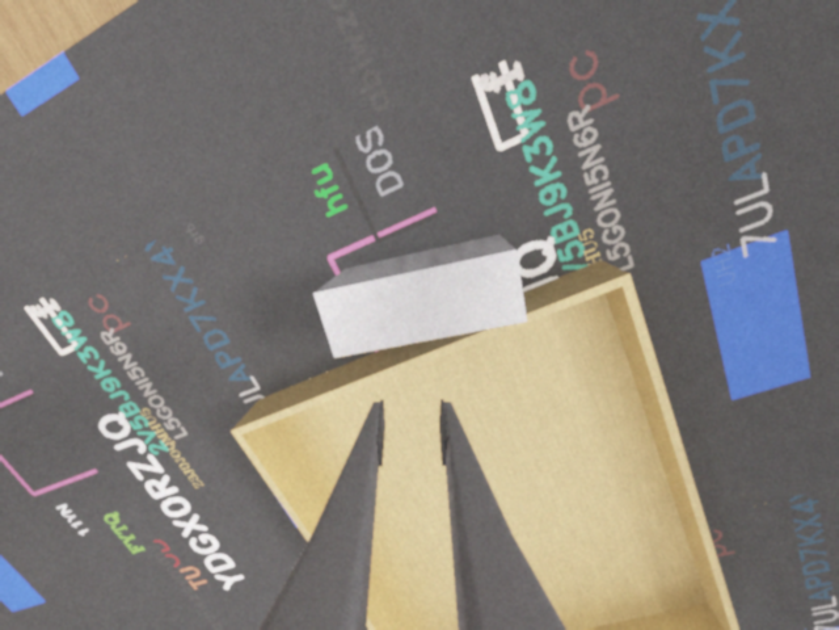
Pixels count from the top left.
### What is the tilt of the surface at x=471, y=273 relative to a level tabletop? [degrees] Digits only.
0

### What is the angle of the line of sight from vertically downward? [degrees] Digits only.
19

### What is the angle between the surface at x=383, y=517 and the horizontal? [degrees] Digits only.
0

